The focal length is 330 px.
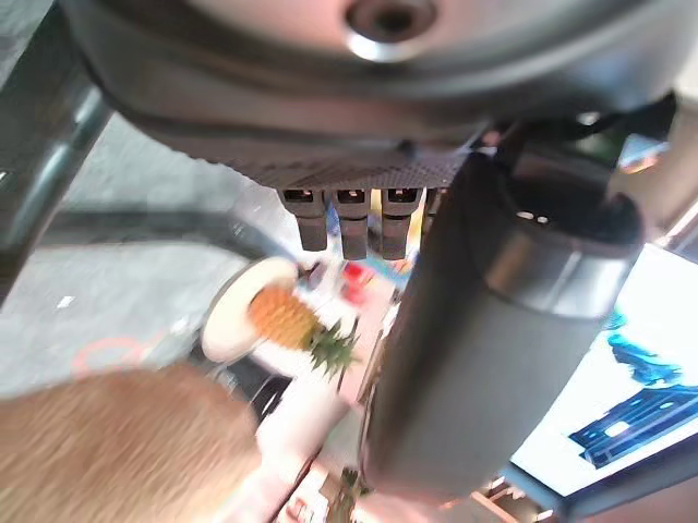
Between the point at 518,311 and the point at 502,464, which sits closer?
the point at 518,311

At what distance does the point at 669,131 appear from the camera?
0.049 meters

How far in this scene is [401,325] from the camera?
7.6cm

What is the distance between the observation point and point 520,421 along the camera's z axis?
2.82 inches

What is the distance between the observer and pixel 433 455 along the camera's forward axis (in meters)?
0.080

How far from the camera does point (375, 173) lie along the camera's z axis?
7.6 cm

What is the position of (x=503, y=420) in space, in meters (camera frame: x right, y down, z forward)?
(0.029, 0.031, 0.072)

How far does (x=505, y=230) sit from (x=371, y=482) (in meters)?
0.082

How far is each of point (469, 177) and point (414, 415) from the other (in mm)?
53

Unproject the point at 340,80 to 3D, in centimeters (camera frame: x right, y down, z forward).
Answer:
(-0.4, -2.9, 4.9)

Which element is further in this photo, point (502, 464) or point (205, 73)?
point (502, 464)

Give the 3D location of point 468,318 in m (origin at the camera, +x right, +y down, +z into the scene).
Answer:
(0.018, 0.008, 0.061)

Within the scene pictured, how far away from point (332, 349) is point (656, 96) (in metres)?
0.512

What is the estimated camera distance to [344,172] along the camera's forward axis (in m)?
0.076

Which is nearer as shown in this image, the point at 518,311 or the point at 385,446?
the point at 518,311

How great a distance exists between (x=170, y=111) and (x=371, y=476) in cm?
9.9

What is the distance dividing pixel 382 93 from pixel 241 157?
1.33 inches

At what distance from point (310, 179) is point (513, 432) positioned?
75 mm

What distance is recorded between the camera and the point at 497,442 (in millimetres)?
76

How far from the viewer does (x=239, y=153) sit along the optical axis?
6.6 cm

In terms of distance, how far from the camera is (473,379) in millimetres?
67
